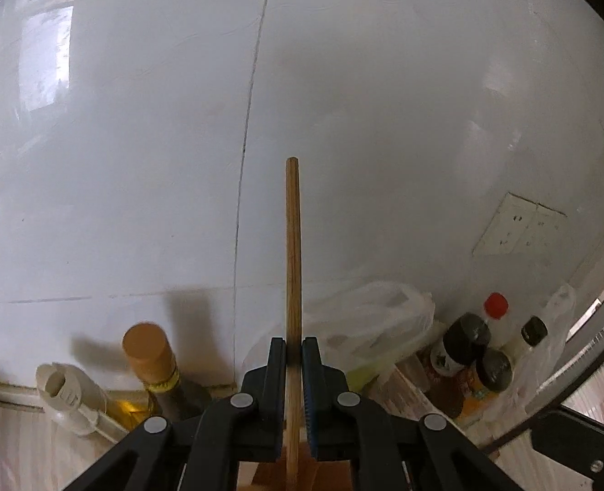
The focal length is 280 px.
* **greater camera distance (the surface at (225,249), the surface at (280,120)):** the surface at (225,249)
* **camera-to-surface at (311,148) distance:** 15.6 cm
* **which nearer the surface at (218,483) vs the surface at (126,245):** the surface at (218,483)
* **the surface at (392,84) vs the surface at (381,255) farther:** the surface at (381,255)
